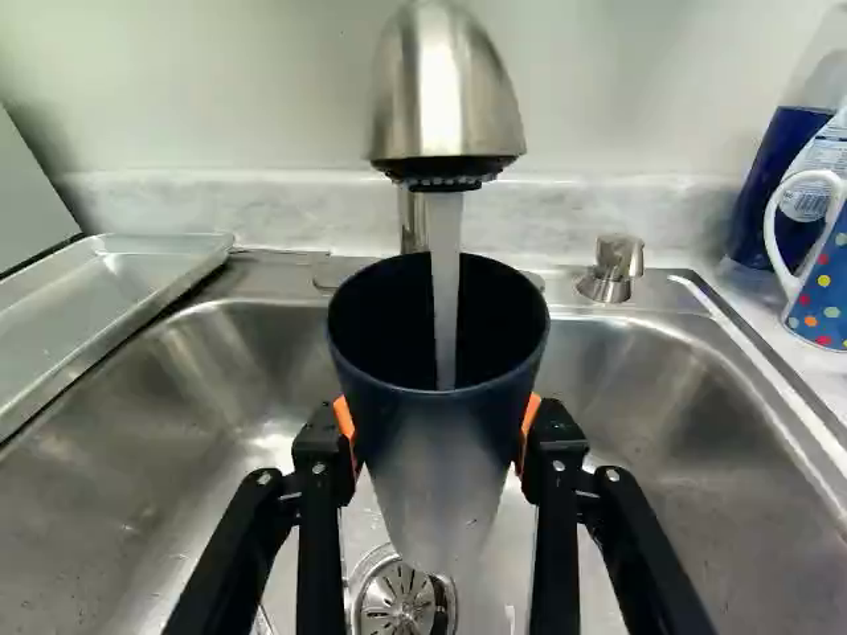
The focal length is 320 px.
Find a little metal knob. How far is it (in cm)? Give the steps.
Location: (612, 271)
Edge pixels: (598, 302), (629, 236)
Apparent size = √((629 - 598)² + (302 - 236)²) = 73 px
Physical size ≈ 6.9 cm
Depth = focal length × physical size / apparent size = 320 × 6.9 / 73 = 30.2 cm
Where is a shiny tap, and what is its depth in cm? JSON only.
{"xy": [450, 93], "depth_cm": 8.7}
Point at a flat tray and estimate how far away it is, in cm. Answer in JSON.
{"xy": [98, 310], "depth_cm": 32.9}
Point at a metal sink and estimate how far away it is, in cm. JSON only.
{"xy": [146, 463], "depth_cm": 29.3}
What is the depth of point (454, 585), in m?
0.31
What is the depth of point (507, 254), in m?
0.41
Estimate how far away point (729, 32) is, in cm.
27.9
